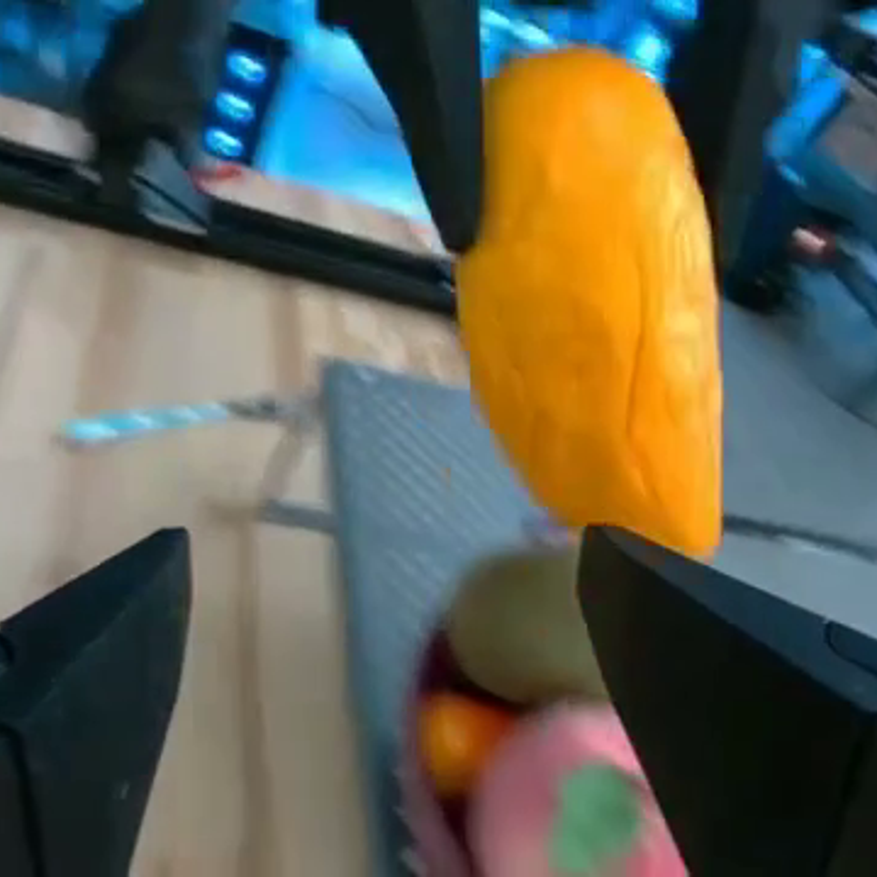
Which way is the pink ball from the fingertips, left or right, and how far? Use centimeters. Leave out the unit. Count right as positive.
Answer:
4.9
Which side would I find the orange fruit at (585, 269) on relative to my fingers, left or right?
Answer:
right
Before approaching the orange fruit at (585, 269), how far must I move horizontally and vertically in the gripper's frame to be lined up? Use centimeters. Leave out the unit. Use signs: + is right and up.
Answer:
3.8, 3.2
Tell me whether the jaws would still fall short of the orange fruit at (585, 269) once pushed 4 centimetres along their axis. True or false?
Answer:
True.
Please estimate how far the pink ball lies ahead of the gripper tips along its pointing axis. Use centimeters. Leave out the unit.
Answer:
6.3
